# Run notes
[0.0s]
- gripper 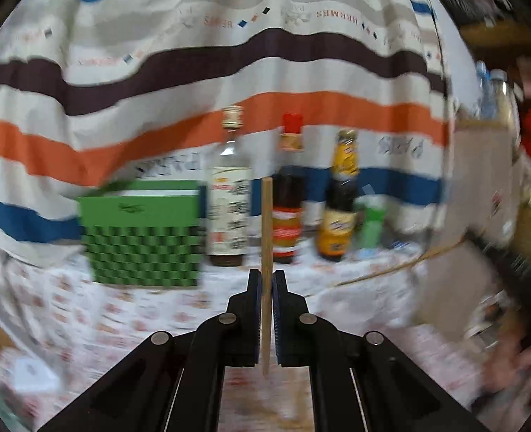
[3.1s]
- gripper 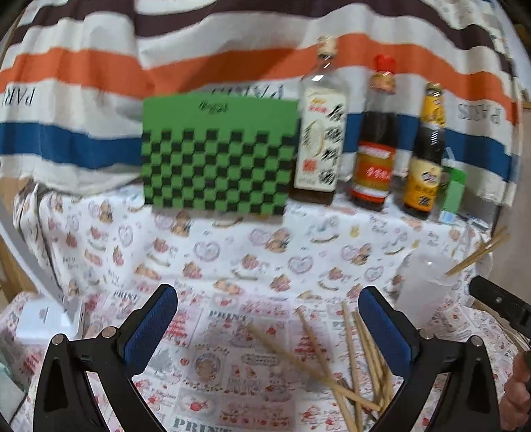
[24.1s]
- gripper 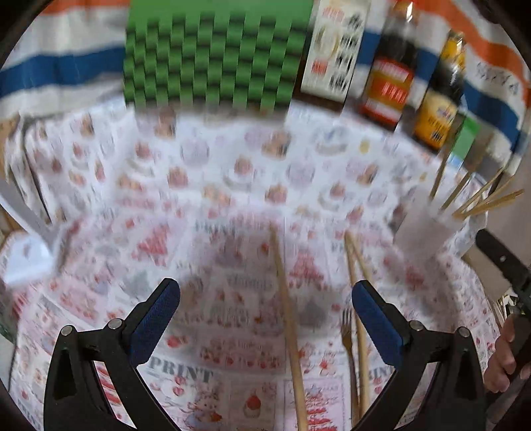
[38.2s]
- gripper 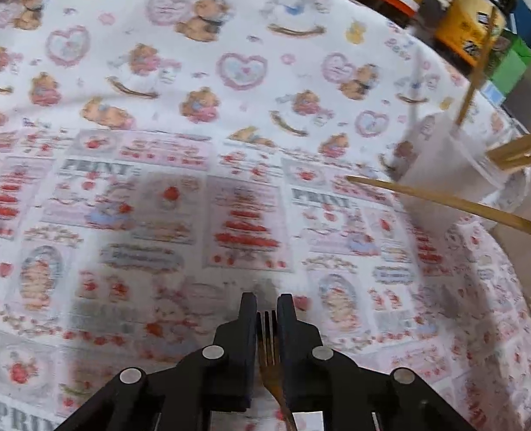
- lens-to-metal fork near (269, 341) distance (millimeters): 115
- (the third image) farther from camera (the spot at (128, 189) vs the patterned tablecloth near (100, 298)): spot at (128, 189)
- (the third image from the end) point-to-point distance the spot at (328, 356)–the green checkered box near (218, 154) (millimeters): 269
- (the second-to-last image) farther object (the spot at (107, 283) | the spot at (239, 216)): spot at (239, 216)
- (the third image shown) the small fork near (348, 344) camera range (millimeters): 158
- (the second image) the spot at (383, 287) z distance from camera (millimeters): 329
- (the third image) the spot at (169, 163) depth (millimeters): 228
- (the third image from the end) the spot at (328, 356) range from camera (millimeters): 216
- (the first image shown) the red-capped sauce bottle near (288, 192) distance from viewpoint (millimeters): 355
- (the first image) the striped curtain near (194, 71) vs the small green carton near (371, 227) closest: striped curtain
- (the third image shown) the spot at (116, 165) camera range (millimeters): 217
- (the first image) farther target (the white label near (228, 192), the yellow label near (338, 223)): yellow label
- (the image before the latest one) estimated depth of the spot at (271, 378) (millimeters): 129
